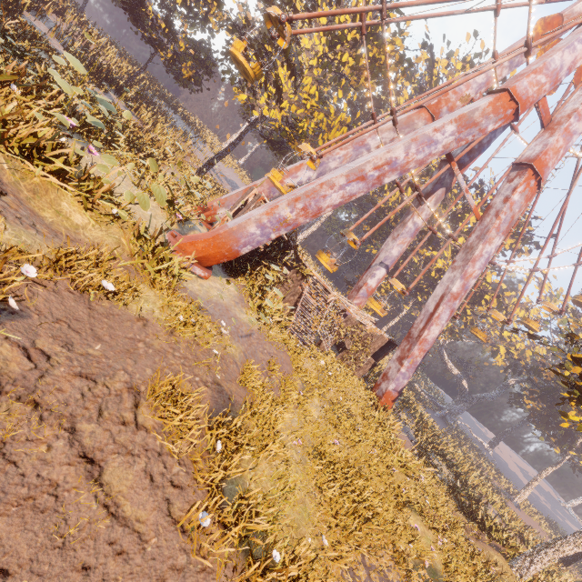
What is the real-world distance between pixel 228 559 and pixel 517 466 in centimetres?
10316

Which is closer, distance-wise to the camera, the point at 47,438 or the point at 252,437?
the point at 47,438

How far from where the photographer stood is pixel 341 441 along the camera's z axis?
1128 cm

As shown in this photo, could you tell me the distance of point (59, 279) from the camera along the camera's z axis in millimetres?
5047

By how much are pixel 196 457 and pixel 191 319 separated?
3.21 metres

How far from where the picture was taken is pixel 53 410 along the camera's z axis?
11.9 feet

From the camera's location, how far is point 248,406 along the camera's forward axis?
7090 mm

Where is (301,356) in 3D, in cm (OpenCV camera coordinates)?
(47, 292, 1308)

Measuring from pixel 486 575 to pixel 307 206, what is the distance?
1566cm

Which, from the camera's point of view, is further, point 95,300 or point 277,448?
point 277,448

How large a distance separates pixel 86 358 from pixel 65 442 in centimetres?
143

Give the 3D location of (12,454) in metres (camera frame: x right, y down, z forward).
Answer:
(-2.98, 1.75, 3.12)

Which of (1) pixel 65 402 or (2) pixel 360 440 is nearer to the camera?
(1) pixel 65 402

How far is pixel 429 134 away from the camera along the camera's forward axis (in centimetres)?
1284

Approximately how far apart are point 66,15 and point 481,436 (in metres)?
108

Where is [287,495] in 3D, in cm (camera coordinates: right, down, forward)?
(-7, 437, 622)

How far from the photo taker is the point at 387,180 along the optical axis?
1311cm

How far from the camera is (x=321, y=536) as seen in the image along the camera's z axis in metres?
6.46

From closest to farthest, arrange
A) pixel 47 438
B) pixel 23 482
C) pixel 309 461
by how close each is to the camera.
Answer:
pixel 23 482 < pixel 47 438 < pixel 309 461

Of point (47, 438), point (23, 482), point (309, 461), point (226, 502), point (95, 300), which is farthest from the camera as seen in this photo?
point (309, 461)

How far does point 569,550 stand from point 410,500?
6.94m

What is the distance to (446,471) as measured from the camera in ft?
72.3

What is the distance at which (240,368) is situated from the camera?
8.31 m
